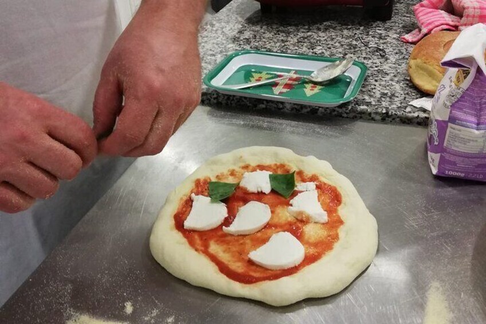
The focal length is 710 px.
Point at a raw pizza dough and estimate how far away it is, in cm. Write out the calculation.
Pixel: (282, 287)
Edges: (152, 234), (377, 239)
Span in the image = sqrt((377 - 152)^2 + (239 - 234)^2) = 225 px
True span: about 27.6 cm
Depth = focal length * true span / span in the image = 710 * 27.6 / 225 = 87.1 cm
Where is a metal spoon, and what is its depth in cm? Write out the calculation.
Pixel: (313, 78)
Edges: (221, 87), (352, 64)
Span in the image = sqrt((352 - 221)^2 + (87 - 64)^2) = 133 px
True span: about 21.6 cm
Depth = focal length * true span / span in the image = 710 * 21.6 / 133 = 115.3 cm
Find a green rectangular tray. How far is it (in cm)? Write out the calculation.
Pixel: (289, 86)
Edges: (210, 71), (361, 85)
Span in the image = sqrt((361 - 210)^2 + (85 - 71)^2) = 152 px
True span: about 25.2 cm
Depth = focal length * true span / span in the image = 710 * 25.2 / 152 = 117.7 cm
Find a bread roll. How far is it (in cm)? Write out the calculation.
Pixel: (430, 60)
Edges: (418, 88), (442, 30)
Span in the image = sqrt((442 - 418)^2 + (88 - 30)^2) = 63 px
True span: about 9.6 cm
Depth = focal length * true span / span in the image = 710 * 9.6 / 63 = 108.2 cm
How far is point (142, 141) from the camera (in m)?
0.821
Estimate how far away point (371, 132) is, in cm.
106.3
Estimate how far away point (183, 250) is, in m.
0.876
